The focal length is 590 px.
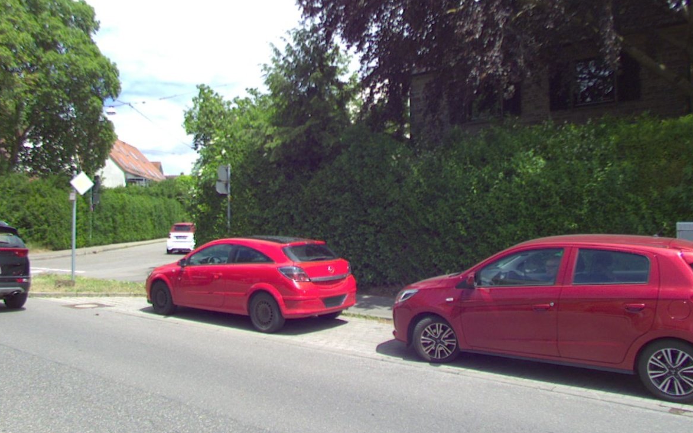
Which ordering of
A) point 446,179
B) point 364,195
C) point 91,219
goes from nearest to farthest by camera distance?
point 446,179 → point 364,195 → point 91,219

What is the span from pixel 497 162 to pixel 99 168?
28839 millimetres

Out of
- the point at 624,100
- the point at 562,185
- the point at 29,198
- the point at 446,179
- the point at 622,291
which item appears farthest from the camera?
the point at 29,198

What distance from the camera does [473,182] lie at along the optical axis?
11.4 metres

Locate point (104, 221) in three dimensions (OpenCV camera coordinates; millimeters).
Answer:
(-15357, 332, 36125)

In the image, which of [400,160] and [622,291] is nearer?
[622,291]

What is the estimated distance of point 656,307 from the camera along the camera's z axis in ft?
18.8

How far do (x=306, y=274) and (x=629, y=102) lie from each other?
44.5ft

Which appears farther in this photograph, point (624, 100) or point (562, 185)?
point (624, 100)

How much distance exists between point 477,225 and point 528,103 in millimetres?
9882

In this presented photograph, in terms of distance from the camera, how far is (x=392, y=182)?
12558 millimetres

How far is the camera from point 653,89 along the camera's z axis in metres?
17.7

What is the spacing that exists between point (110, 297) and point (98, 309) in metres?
1.30

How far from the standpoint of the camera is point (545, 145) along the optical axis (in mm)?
11476

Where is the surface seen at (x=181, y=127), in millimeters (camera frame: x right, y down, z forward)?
(-4803, -2492, 16722)

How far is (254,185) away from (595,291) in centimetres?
1022

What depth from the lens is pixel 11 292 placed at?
29.0 feet

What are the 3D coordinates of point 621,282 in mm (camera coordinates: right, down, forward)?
(2982, 695, 6754)

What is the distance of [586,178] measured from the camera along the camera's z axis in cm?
1023

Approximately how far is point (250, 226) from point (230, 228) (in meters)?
0.75

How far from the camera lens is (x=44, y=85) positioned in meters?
29.6

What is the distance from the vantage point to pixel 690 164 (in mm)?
9601

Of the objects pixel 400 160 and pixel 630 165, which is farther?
pixel 400 160
